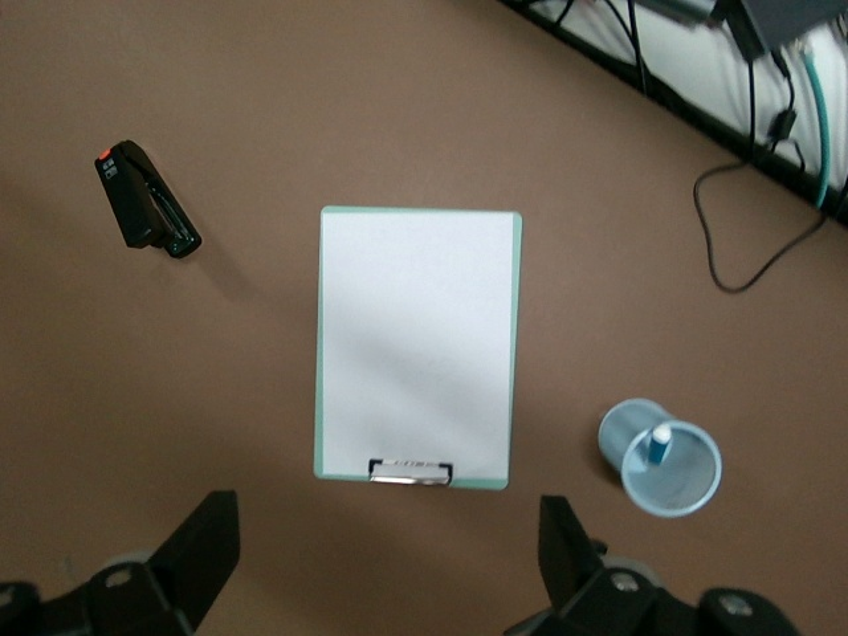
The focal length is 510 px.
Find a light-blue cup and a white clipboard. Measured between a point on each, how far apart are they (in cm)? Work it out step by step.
Light-blue cup: at (672, 486), depth ≈ 50.9 cm
White clipboard: at (419, 284), depth ≈ 56.9 cm
Offset across the image ≈ 32.7 cm
Depth offset = 56.9 − 50.9 = 6.0 cm
Distance = √(offset across the image² + depth offset²) = √(32.7² + 6.0²) = 33.2 cm
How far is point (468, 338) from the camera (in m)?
0.569
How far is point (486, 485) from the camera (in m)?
0.577
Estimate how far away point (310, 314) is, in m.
0.581
